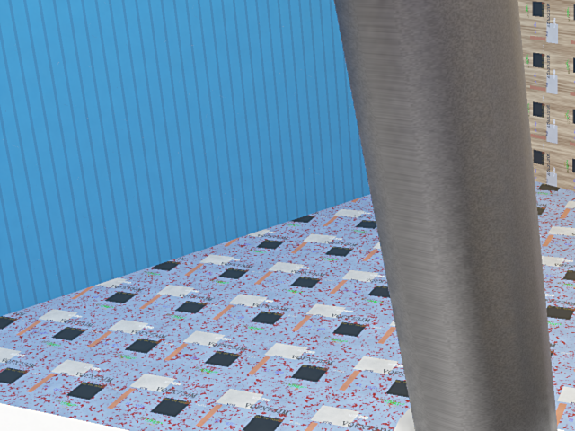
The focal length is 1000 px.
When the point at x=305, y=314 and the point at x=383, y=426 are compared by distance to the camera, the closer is the point at x=383, y=426.
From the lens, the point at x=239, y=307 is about 10.0 ft away.
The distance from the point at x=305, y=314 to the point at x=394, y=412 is 2.0 ft.
